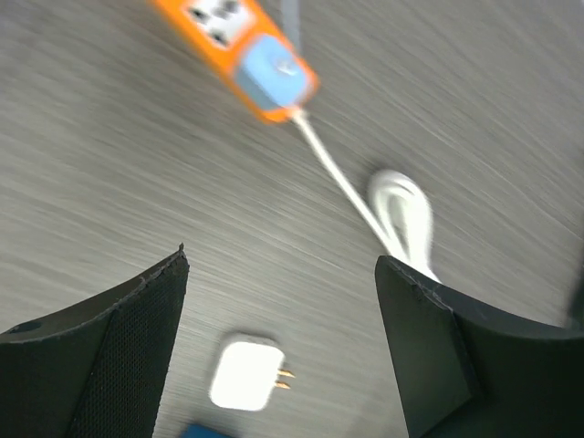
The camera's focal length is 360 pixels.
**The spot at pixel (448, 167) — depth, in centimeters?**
36.3 centimeters

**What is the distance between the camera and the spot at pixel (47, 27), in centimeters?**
24.0 centimeters

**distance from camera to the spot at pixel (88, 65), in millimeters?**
251 millimeters

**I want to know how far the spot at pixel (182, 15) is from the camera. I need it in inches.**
9.4 inches

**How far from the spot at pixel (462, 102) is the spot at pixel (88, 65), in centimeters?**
33.0 centimeters

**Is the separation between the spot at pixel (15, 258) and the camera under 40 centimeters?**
yes

